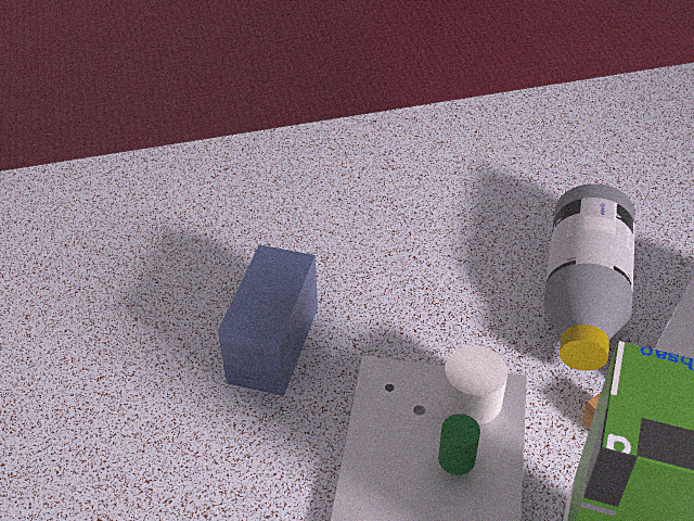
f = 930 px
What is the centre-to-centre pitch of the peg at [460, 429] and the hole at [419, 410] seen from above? ~0.041 m.
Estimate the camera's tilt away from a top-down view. ~44°.
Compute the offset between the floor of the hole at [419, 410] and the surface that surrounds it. ~0.005 m.
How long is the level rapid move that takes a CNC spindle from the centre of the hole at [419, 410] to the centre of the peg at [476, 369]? ~0.034 m.
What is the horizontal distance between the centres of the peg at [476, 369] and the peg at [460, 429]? ~0.045 m.
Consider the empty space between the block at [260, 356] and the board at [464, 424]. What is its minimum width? ~0.042 m.
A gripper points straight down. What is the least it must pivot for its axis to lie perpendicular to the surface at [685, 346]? ~0°.
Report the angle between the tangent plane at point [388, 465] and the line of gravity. ~90°.
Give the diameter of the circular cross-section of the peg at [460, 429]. ~0.022 m.
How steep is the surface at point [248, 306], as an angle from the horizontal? ~0°.
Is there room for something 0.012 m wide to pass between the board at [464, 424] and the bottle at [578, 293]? Yes.
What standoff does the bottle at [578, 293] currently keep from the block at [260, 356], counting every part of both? ~0.153 m.
